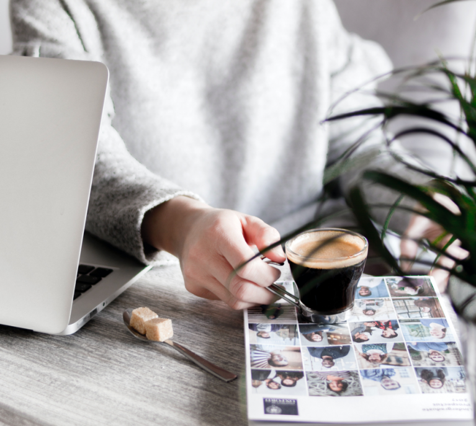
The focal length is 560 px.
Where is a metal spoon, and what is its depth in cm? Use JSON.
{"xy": [183, 350], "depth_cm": 49.6}
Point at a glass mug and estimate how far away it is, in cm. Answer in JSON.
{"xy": [324, 273], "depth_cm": 49.4}
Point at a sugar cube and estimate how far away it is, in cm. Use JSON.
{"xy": [141, 318], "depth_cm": 51.7}
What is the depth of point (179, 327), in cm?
53.5
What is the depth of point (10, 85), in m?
0.51
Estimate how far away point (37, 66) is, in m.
0.50
